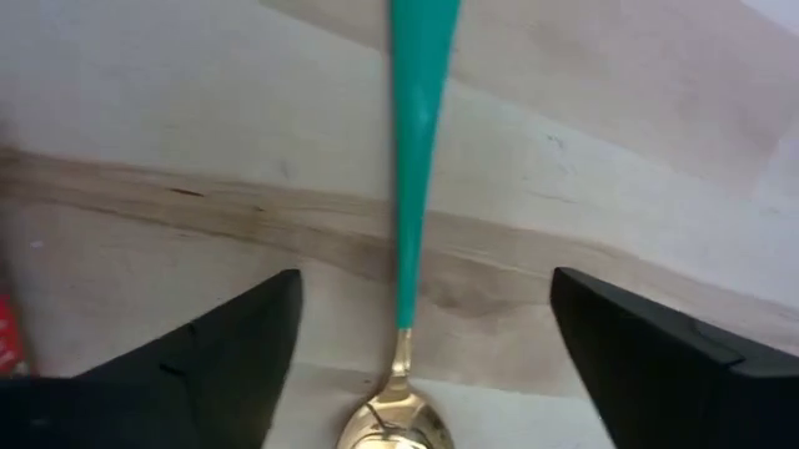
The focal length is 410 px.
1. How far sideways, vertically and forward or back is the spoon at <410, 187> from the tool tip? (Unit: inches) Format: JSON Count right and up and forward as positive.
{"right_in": 0, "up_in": 1, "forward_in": 0}
